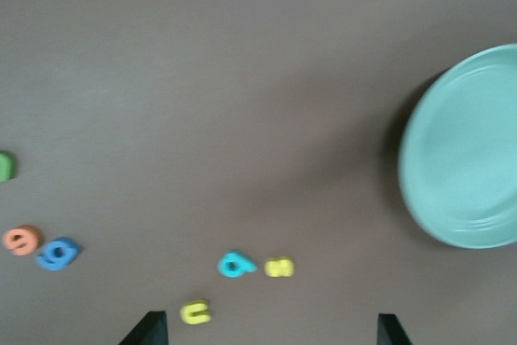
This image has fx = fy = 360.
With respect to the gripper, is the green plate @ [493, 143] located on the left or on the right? Right
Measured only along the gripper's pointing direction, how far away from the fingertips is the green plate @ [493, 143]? 0.210 m
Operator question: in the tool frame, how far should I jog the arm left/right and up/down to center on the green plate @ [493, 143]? Right 0.210 m, then up 0.084 m
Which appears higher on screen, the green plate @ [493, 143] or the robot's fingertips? The green plate @ [493, 143]
